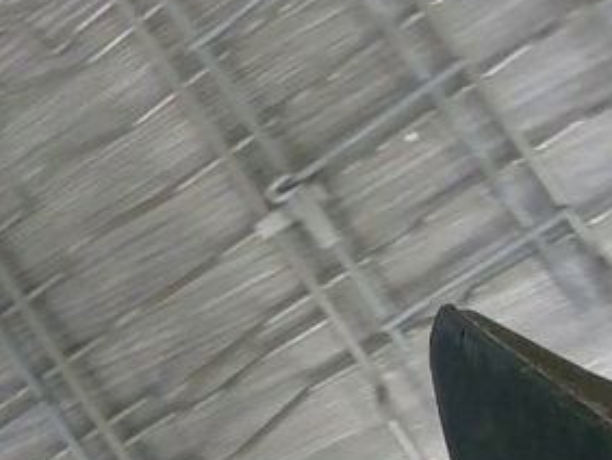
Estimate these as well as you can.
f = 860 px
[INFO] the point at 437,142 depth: 29.7 cm
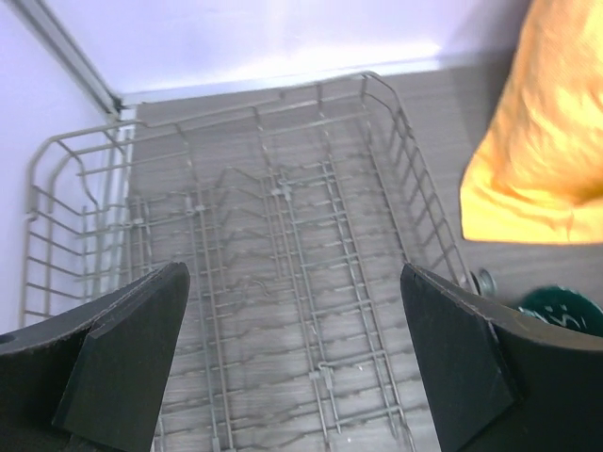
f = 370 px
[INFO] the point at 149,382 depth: 11.1 cm
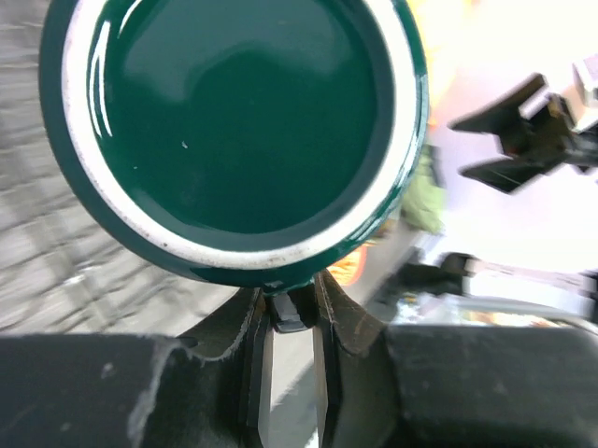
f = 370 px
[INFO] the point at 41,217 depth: 30.3 cm
